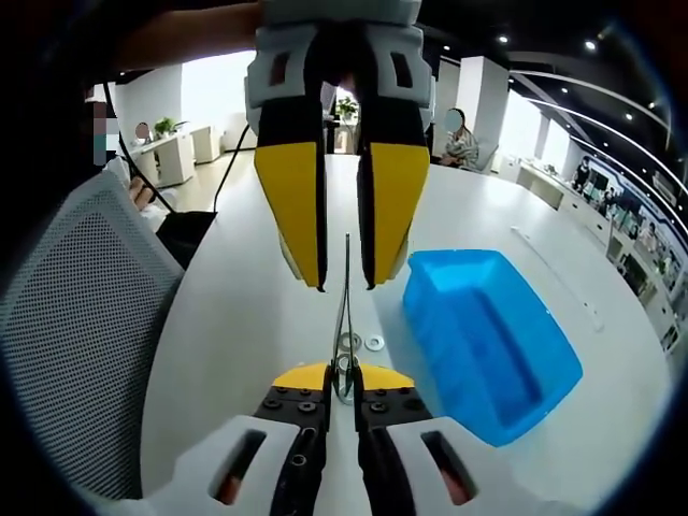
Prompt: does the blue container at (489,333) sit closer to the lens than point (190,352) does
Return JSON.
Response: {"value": false}

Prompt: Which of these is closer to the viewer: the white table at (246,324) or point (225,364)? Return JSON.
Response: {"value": "point (225,364)"}

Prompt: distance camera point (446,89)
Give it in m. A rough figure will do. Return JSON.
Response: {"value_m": 2.98}

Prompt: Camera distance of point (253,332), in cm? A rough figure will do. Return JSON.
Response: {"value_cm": 17}

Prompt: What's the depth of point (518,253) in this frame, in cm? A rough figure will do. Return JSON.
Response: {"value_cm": 32}

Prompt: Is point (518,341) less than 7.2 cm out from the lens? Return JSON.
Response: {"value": false}

